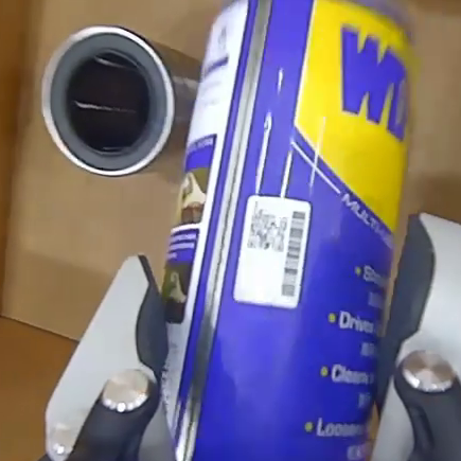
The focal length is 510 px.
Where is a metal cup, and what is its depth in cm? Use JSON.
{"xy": [110, 95], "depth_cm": 18.7}
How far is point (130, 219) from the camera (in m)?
0.253
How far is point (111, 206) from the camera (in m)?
0.254
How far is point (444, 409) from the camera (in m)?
0.080
